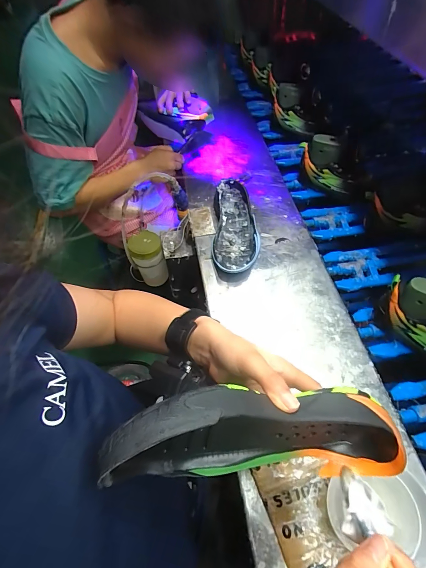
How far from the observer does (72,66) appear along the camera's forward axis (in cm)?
57.3

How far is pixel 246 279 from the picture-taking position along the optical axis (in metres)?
0.577

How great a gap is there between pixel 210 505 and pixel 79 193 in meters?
0.648

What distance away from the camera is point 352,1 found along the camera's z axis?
472 millimetres

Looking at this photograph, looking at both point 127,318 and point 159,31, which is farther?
point 159,31

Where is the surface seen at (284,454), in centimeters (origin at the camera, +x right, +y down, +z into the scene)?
(6.5, 15.5, 27.4)

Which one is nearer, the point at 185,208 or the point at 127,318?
the point at 127,318

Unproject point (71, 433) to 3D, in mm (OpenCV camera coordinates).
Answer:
(-100, 106, 214)

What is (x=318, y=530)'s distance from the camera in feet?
1.161

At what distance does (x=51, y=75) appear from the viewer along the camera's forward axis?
55.7cm

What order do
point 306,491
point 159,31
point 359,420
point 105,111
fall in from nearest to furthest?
1. point 359,420
2. point 306,491
3. point 159,31
4. point 105,111

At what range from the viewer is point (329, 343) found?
0.498 meters

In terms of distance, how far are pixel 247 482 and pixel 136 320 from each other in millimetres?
256

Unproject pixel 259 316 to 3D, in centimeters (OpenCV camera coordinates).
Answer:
(8.4, 5.8, 54.0)

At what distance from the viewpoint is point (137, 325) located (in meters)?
0.388

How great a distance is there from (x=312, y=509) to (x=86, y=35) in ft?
2.921

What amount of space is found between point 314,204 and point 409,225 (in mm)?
219

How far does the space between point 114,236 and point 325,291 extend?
62.0 centimetres

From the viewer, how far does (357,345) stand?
0.491 m

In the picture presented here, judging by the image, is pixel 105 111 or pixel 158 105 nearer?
pixel 105 111

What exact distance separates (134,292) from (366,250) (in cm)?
50.9

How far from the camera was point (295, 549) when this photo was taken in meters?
0.346

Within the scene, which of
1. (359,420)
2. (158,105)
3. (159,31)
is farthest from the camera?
(158,105)
